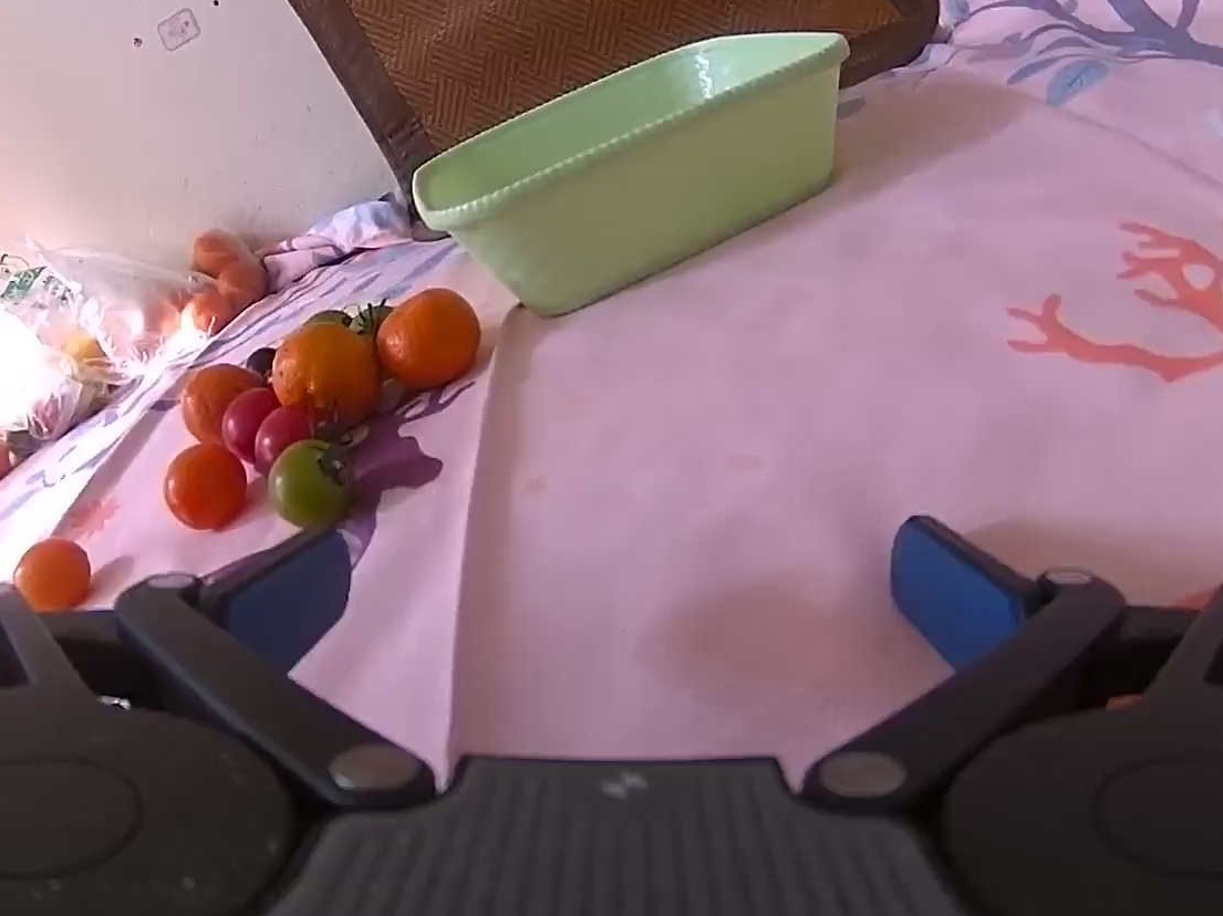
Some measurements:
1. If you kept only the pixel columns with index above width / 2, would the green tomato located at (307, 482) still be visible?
No
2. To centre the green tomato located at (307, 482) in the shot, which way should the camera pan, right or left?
Left
